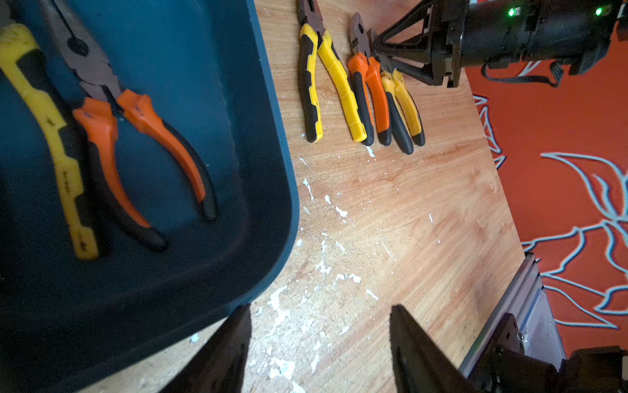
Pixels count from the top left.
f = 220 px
Compute the displacement from the fingertips to the orange-and-black combination pliers near (x=373, y=86) in the end-effector frame. Answer in centimetres. Answer in a sentence. Answer: The TCP reaches the orange-and-black combination pliers near (x=373, y=86) after a tool-frame translation of 7.3 centimeters to the right, 7.3 centimeters up and 24.7 centimeters forward.
Tell me which way, left or right, the TCP should go for the storage box near (x=268, y=143). Answer in a sentence. Answer: Relative to the gripper, the storage box near (x=268, y=143) is on the left.
Compute the distance along the gripper's forward axis from the finger tips to the long-nose pliers near (x=102, y=136). Answer in centimetres. Answer in a sentence. Answer: Depth-wise, along the approach, the long-nose pliers near (x=102, y=136) lie in front of the fingers by 6.4 centimeters.
Alignment to the yellow-handled pliers near (x=57, y=143), two components please: lateral and vertical. Answer in centimetres. Answer in a sentence. Answer: Along its own axes, the gripper should go toward the yellow-handled pliers near (x=57, y=143) by 14.0 centimeters to the left and 5.6 centimeters up.
In the gripper's frame of reference, is the long-nose pliers near (x=102, y=136) up or down from the jaws' axis, and how much? Answer in centimetres. Answer in a sentence. Answer: The vertical component of the long-nose pliers near (x=102, y=136)'s offset from the gripper axis, in the wrist image, is 5.7 centimeters up.
Where is the long-nose pliers near (x=102, y=136) left-right relative to the gripper fingers, and how far? Answer in centimetres. Answer in a sentence. Answer: The left-right offset of the long-nose pliers near (x=102, y=136) with respect to the end effector is 12.3 centimeters to the left.
To have my jaws aim straight at the storage box near (x=268, y=143), which way in my camera view: up or down? Answer in a sentence. Answer: In this camera frame, the fingers aim at the storage box near (x=268, y=143) once they move up.
